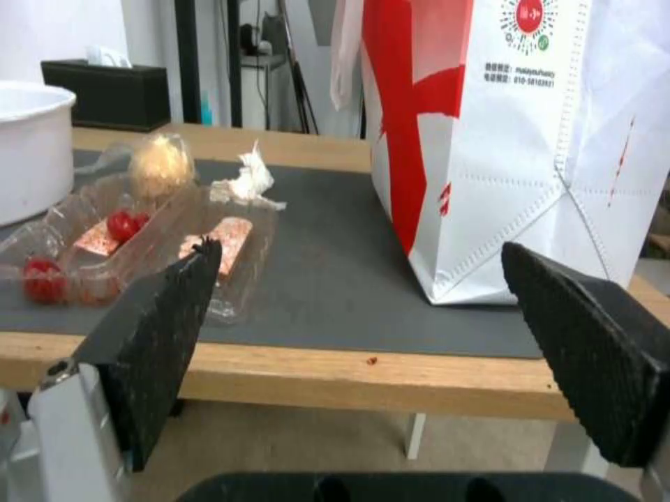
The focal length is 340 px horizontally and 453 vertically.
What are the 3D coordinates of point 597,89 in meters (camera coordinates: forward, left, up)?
(0.276, -0.216, 0.096)

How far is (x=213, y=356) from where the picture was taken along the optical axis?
0.857 feet

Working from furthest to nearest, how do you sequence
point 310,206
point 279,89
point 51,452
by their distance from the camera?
point 279,89 > point 310,206 > point 51,452

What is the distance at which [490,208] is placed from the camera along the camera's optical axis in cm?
30.0

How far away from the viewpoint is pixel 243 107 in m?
1.761

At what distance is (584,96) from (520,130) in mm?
54

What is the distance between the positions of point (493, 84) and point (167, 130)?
2.401 feet

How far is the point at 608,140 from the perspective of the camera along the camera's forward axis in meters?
0.285

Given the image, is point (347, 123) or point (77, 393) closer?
point (77, 393)

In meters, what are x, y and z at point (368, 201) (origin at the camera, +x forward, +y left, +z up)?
(0.526, -0.051, 0.052)

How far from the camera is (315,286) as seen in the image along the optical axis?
13.43 inches

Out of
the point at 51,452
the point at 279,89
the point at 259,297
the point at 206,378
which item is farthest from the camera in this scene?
the point at 279,89

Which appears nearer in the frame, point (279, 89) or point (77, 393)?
point (77, 393)

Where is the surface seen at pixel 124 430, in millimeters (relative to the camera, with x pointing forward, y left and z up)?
(72, 45, -30)

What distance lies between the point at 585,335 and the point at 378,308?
0.241 metres

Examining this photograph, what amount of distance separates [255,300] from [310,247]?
4.04 inches

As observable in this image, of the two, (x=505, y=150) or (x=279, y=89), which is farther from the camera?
(x=279, y=89)

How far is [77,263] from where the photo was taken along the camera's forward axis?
0.316 m

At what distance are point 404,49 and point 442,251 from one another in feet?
0.464

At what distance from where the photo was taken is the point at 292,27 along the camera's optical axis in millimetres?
2684

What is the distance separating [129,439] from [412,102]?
0.953 ft

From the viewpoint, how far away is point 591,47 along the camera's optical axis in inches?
10.64

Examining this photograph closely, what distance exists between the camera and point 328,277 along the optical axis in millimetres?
356
